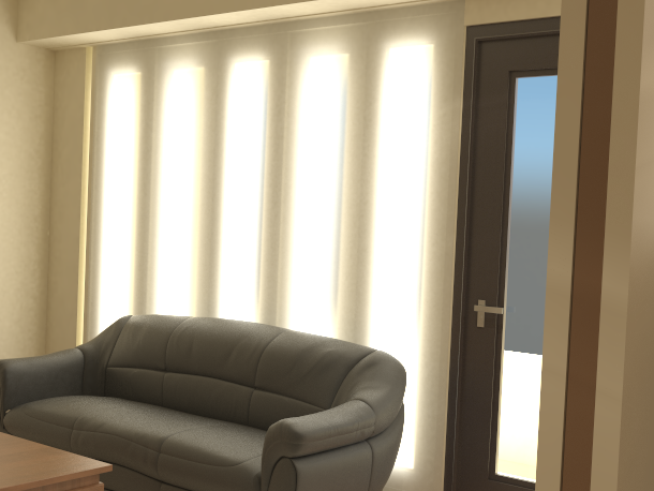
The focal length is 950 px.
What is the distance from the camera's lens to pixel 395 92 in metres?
4.86

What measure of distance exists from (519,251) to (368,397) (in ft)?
3.26

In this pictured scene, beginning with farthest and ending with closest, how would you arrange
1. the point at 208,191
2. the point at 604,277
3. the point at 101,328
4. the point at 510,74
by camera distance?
the point at 101,328
the point at 208,191
the point at 510,74
the point at 604,277

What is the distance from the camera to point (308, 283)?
5.20m

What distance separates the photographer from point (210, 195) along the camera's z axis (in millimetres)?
5689

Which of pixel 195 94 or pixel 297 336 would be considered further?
pixel 195 94

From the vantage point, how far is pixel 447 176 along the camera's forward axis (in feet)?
15.3

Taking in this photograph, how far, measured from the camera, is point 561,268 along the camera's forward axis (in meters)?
1.21

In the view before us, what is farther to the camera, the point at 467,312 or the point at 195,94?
the point at 195,94

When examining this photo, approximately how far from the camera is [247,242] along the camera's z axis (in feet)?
18.0

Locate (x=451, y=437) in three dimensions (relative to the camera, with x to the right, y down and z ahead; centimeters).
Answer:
(61, 95, 464)

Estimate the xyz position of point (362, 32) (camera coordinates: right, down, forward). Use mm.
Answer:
(189, -1111, 4991)

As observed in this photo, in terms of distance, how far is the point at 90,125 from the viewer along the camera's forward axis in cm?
644

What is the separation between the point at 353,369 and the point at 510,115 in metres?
1.43

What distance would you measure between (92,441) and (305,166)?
182 cm

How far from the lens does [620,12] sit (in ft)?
3.83

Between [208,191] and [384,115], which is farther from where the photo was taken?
[208,191]

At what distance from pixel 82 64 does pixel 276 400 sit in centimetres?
301

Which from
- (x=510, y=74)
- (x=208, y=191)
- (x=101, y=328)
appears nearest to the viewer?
(x=510, y=74)

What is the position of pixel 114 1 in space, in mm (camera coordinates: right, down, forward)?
(-1286, -1474, 5825)

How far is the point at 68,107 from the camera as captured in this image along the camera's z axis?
21.6 ft

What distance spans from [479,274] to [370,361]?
2.22 feet

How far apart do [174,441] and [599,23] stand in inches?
141
